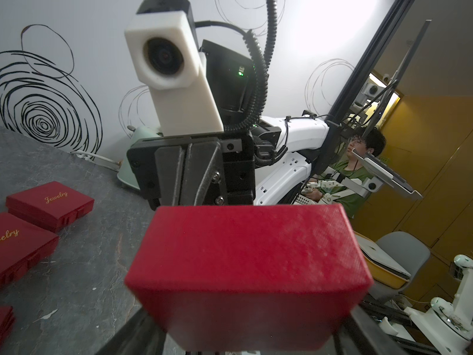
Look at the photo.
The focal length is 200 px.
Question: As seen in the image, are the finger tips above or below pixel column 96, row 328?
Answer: above

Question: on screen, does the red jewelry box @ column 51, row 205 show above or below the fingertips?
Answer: above

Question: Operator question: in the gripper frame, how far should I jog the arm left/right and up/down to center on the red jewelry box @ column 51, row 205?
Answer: 34.7cm to the left, then 10.9cm down

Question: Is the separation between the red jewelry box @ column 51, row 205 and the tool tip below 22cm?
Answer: no

